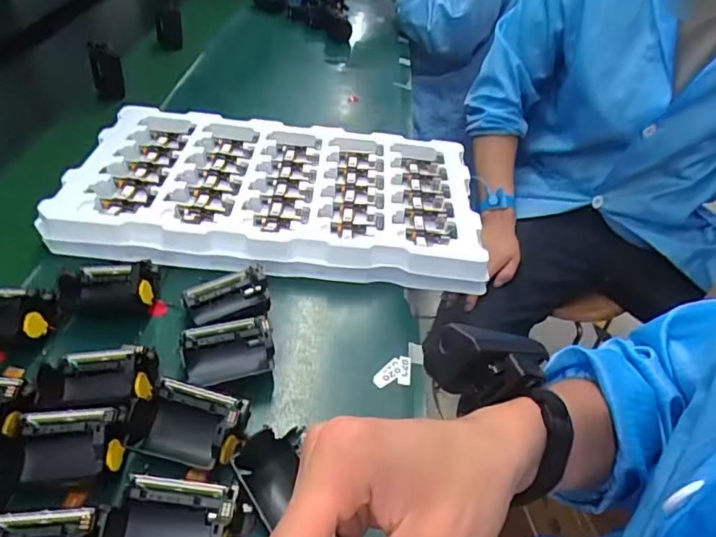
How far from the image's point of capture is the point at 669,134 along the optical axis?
2.469 feet

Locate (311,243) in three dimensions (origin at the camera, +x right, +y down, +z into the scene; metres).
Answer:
(-0.044, -0.023, 0.512)

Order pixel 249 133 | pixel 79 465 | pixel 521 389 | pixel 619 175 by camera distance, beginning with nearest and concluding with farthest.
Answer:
pixel 521 389, pixel 79 465, pixel 249 133, pixel 619 175

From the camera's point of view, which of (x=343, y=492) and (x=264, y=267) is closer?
(x=343, y=492)

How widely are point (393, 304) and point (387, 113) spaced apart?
44.5 centimetres

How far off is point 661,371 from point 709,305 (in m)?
0.070

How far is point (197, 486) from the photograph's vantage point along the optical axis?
0.332 m

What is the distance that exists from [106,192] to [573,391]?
1.566 ft

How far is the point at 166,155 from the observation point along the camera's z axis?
0.625 metres

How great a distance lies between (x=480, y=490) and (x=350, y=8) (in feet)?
4.029

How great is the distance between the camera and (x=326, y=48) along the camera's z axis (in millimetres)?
1020

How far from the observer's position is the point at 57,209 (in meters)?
0.511

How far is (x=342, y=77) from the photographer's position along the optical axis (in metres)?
0.944

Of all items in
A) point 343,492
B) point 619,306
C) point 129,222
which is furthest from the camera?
point 619,306

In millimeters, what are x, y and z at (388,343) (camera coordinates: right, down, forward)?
(28, 68, 478)

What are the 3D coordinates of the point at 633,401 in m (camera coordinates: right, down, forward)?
(0.171, 0.083, 0.323)

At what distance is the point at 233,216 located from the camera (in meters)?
0.538

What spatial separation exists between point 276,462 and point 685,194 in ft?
2.599

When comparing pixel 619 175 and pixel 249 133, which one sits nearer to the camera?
pixel 249 133

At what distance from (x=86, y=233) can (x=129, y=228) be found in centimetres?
4.0

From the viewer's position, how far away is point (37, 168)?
881 millimetres

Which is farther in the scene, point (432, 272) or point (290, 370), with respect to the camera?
point (432, 272)

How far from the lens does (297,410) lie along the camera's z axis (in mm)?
413
